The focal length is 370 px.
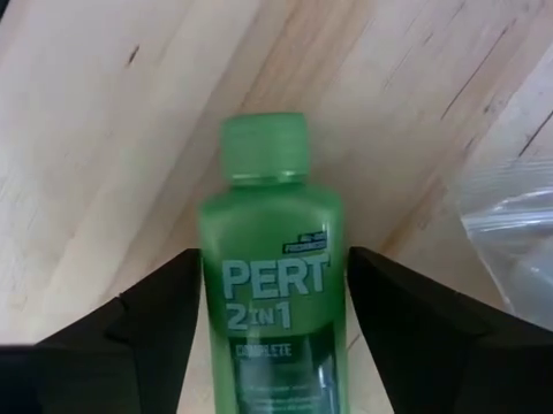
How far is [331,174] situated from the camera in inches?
4.32

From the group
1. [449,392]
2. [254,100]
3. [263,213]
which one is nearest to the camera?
[449,392]

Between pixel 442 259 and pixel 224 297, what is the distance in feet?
0.211

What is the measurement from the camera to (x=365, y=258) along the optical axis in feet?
0.322

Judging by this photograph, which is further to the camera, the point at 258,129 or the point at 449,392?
the point at 258,129

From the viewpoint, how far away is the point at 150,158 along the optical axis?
0.111 m

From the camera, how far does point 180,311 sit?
8.2 centimetres

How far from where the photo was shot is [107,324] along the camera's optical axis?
0.205 feet

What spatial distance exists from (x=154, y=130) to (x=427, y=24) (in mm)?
82

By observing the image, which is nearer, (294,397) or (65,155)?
(294,397)

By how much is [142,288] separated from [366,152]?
7.0 centimetres

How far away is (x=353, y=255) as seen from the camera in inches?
4.13

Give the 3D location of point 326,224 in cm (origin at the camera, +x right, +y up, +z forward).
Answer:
(1.2, -0.4, 9.0)

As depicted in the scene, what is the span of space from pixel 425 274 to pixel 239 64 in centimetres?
8.1

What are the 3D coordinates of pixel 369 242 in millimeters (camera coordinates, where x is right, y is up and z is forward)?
(27, -10, 112)

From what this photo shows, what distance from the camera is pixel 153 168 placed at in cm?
11.1

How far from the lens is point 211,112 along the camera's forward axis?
10.9 cm
